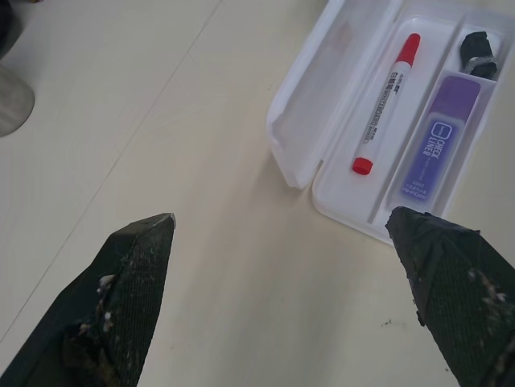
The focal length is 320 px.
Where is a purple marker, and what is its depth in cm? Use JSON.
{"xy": [459, 93], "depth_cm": 22.5}
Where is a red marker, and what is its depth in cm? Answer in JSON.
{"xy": [367, 152], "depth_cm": 22.8}
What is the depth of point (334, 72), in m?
0.200
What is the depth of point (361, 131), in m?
0.243
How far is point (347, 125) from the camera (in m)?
0.246
